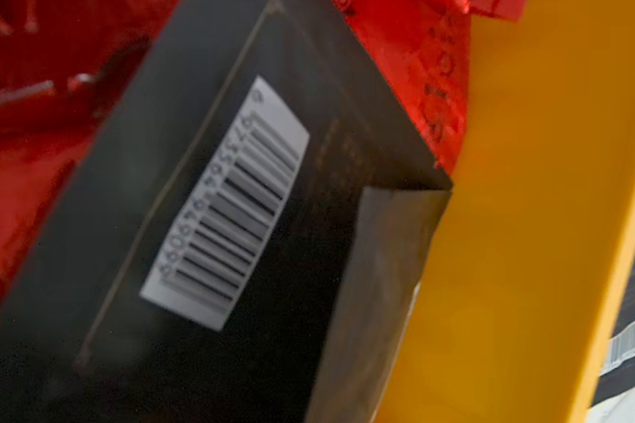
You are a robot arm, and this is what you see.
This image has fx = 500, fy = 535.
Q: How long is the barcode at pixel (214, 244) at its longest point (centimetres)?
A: 3.5 centimetres
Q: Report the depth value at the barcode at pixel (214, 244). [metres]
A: 0.075 metres
